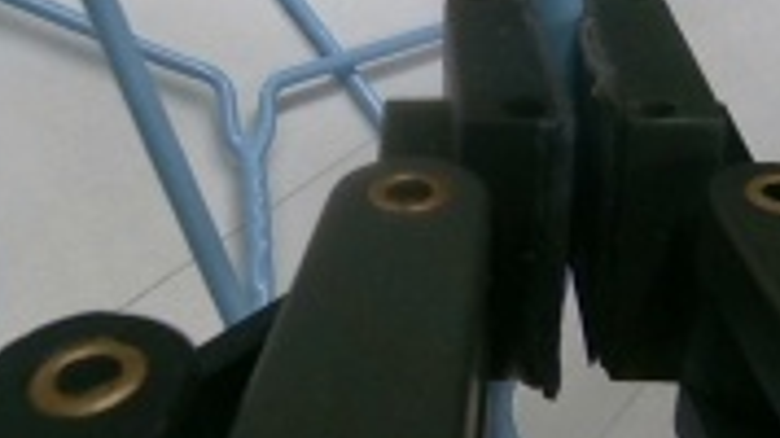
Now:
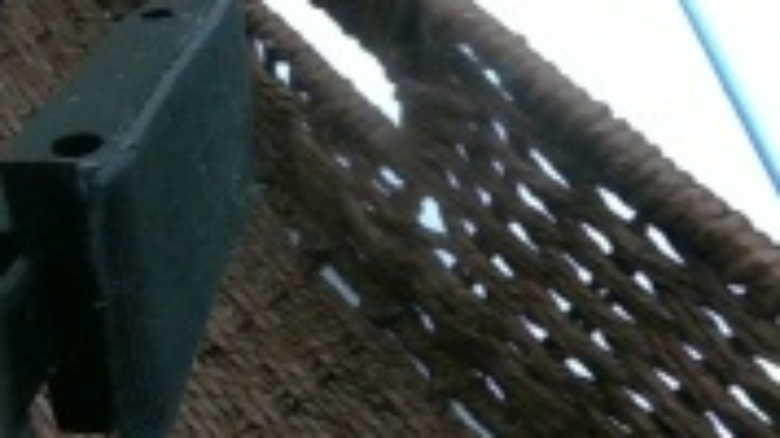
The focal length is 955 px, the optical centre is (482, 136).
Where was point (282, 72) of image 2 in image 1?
out of view
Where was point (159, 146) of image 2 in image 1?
on the gripper
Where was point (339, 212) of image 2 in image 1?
out of view
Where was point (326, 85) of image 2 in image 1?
out of view
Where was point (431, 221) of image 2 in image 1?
out of view
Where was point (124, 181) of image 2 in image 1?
on the gripper
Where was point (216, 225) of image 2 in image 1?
on the gripper
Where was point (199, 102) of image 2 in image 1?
on the gripper
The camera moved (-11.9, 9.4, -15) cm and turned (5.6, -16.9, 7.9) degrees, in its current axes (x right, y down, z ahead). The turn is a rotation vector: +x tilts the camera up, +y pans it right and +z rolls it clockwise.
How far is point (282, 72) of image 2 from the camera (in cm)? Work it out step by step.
In image 1: out of view, so can't triangulate
Estimated depth: about 24.3 cm
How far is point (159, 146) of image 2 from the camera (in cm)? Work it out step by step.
In image 1: it moves with the camera, so can't triangulate
Estimated depth: about 8.4 cm
